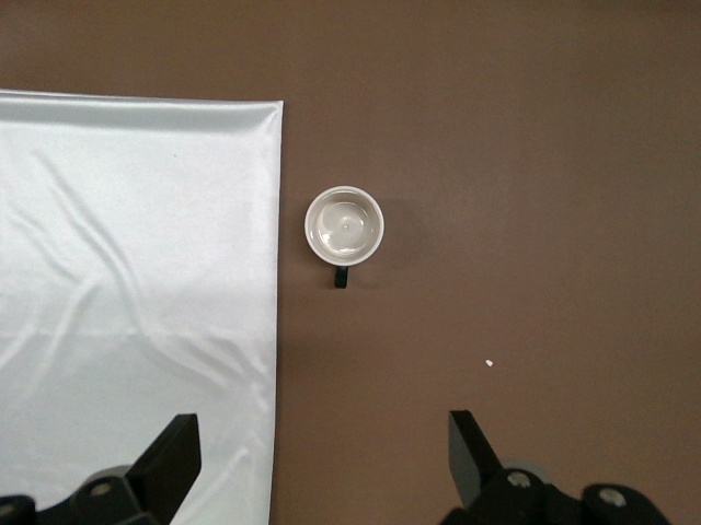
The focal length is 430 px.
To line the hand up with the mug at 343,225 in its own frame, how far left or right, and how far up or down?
right by 0.2 centimetres; up by 6.3 centimetres
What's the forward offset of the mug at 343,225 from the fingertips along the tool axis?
43.3 centimetres
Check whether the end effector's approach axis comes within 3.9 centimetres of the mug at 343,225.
no
